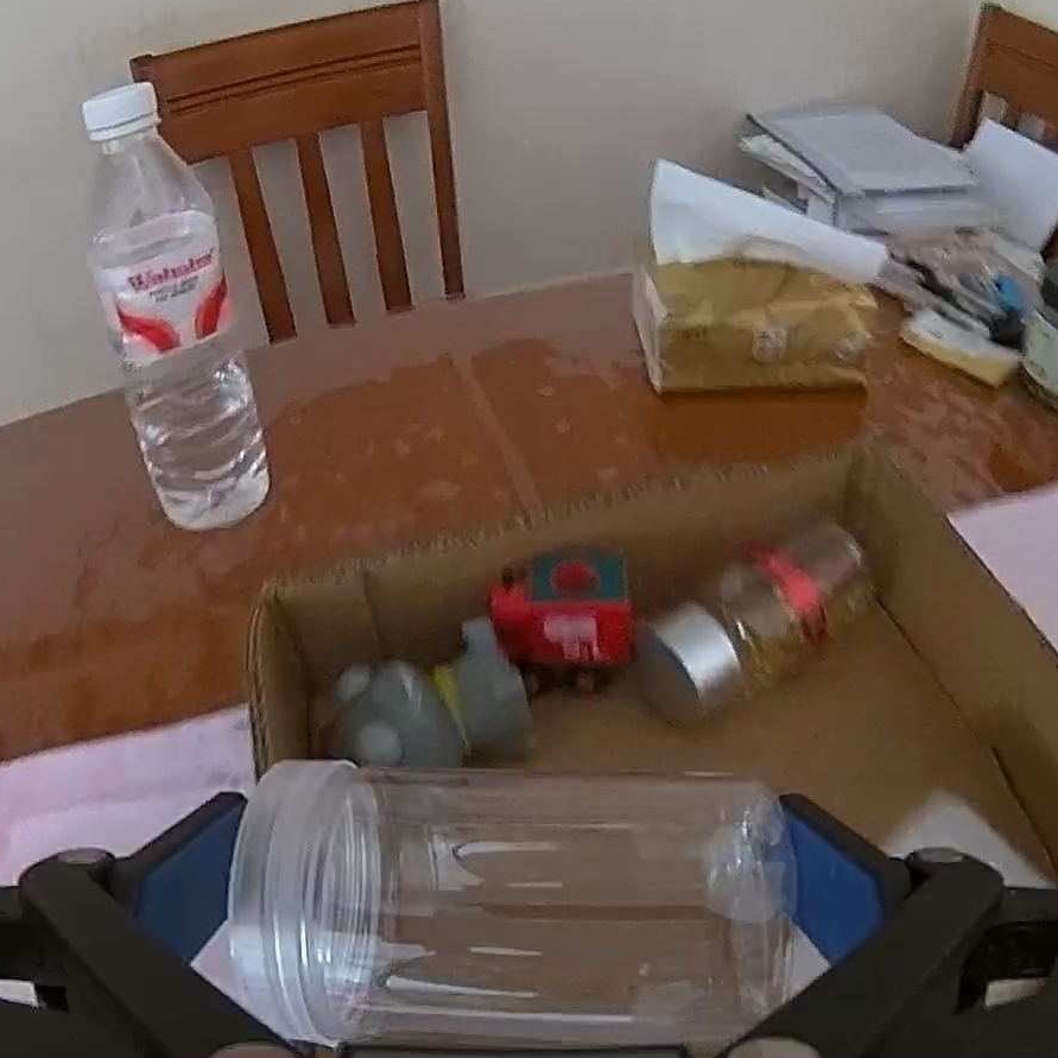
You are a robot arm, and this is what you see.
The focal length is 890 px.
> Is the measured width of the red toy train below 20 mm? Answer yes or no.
no
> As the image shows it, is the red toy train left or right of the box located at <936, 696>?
left
